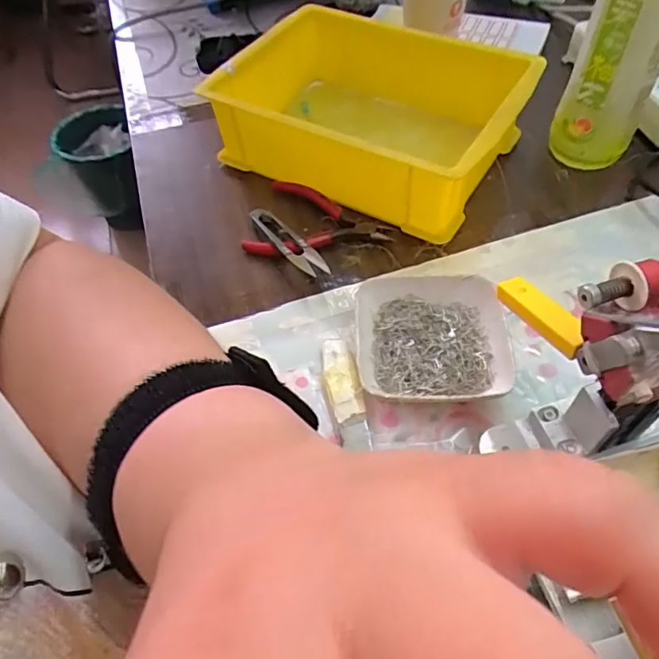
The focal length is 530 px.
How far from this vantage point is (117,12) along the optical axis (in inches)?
26.84

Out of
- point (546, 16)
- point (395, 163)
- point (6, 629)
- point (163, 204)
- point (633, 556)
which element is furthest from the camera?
point (546, 16)

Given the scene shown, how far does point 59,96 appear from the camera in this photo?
1856 mm

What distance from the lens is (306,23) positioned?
0.504 meters

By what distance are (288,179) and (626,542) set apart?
0.445m

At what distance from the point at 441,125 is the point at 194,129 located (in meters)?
0.251

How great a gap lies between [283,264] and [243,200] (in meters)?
0.091

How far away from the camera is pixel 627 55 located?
0.385 m

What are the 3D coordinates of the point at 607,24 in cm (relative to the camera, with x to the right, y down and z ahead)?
(19.9, -21.9, 37.9)

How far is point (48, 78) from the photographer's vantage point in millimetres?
1844

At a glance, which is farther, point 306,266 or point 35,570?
point 306,266

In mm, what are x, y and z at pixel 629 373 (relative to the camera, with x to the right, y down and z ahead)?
(116, 17, 205)

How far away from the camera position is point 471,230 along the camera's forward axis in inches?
17.06

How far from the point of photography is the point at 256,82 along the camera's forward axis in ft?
1.653

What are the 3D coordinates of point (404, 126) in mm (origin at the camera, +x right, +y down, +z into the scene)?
(79, -213, 555)

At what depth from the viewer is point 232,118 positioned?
44.1 cm

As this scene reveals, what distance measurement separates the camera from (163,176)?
494 mm

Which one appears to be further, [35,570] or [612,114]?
[612,114]

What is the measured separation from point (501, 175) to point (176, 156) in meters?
0.304

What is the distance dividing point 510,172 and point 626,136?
93 mm

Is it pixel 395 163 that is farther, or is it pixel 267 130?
pixel 267 130

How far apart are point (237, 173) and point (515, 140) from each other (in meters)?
0.259

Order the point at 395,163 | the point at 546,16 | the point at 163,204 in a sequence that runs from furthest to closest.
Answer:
1. the point at 546,16
2. the point at 163,204
3. the point at 395,163
